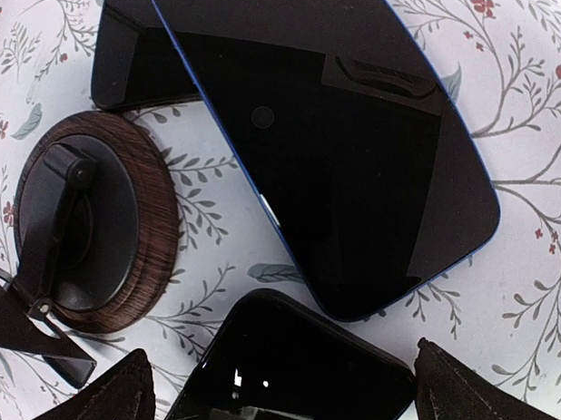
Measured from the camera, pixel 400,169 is 8.8 centimetres away.
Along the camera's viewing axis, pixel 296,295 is 10.2 centimetres out.
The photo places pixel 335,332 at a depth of 9.1 centimetres.
